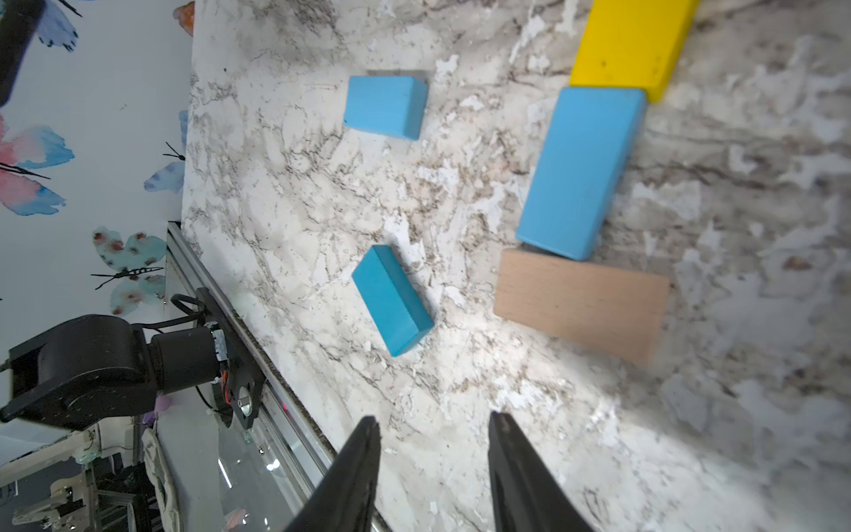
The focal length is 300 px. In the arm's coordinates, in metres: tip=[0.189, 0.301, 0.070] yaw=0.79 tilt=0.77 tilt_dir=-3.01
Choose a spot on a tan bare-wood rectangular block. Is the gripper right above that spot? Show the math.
Tan bare-wood rectangular block: at (598, 305)
Going straight down, the gripper lands at: (512, 371)
Error right in the image ≈ 0.039 m
Error up in the image ≈ 0.036 m
Image right, in the arm's axes = (cos(yaw), sin(yaw)) = (cos(0.79), sin(0.79)) = (0.704, 0.710)
Image up, in the arm's axes = (-sin(yaw), cos(yaw)) = (-0.710, 0.704)
Move = error right * image right + error up * image up = 0.039 * (0.704, 0.710) + 0.036 * (-0.710, 0.704) = (0.002, 0.053) m
Target = tip + move = (0.189, 0.301) + (0.002, 0.053) = (0.191, 0.354) m
Distance to move = sqrt(0.002^2 + 0.053^2) = 0.053 m
Lined up (within 0.02 m)? 0.053 >= 0.02, so no
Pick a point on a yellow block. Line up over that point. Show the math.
Yellow block: at (636, 32)
Going straight down, the gripper lands at: (512, 371)
Error right in the image ≈ 0.049 m
Error up in the image ≈ 0.124 m
Image right, in the arm's axes = (cos(yaw), sin(yaw)) = (cos(0.79), sin(0.79)) = (0.704, 0.710)
Image up, in the arm's axes = (-sin(yaw), cos(yaw)) = (-0.710, 0.704)
Move = error right * image right + error up * image up = 0.049 * (0.704, 0.710) + 0.124 * (-0.710, 0.704) = (-0.054, 0.122) m
Target = tip + move = (0.189, 0.301) + (-0.054, 0.122) = (0.135, 0.423) m
Distance to move = sqrt((-0.054)^2 + 0.122^2) = 0.133 m
Lined up before moving (within 0.02 m)? 0.133 >= 0.02, so no
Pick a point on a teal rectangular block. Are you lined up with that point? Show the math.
Teal rectangular block: at (394, 305)
Going straight down, the gripper lands at: (512, 371)
Error right in the image ≈ -0.067 m
Error up in the image ≈ 0.026 m
Image right, in the arm's axes = (cos(yaw), sin(yaw)) = (cos(0.79), sin(0.79)) = (0.704, 0.710)
Image up, in the arm's axes = (-sin(yaw), cos(yaw)) = (-0.710, 0.704)
Move = error right * image right + error up * image up = -0.067 * (0.704, 0.710) + 0.026 * (-0.710, 0.704) = (-0.066, -0.029) m
Target = tip + move = (0.189, 0.301) + (-0.066, -0.029) = (0.123, 0.272) m
Distance to move = sqrt((-0.066)^2 + (-0.029)^2) = 0.072 m
Lined up (within 0.02 m)? 0.072 >= 0.02, so no
